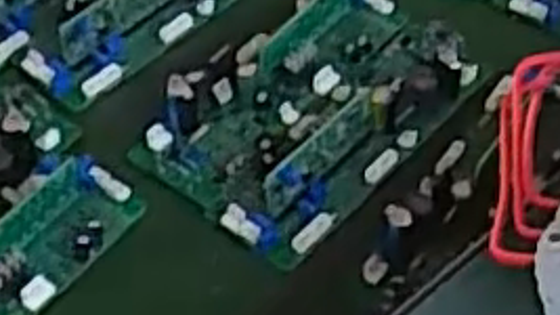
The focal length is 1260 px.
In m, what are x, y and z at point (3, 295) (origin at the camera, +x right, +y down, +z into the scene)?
(-0.134, 0.066, 0.630)

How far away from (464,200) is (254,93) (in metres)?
0.14

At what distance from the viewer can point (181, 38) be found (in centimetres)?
74.5

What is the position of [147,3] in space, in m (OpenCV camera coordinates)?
(-0.077, -0.091, 0.745)

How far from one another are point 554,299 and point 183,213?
8.68 inches

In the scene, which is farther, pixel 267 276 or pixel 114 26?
pixel 114 26

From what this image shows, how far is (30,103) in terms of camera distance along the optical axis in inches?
27.50

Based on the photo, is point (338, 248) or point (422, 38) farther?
point (422, 38)

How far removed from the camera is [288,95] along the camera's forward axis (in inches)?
27.54

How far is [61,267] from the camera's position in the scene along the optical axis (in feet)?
2.11

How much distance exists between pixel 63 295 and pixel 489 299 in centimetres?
21.8

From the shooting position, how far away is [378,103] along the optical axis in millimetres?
675

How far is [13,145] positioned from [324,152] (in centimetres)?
16.3

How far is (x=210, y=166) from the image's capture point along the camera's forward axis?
0.68 metres

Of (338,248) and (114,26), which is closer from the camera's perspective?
(338,248)

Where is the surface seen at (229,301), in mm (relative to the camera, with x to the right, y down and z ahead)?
(-25, 71, 635)

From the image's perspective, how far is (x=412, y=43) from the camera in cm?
72.1

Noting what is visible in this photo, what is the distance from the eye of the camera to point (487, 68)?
0.74 metres

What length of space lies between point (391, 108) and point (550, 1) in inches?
5.21

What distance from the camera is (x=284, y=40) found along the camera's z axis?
0.71 metres

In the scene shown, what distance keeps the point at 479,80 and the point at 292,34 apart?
10.9 centimetres
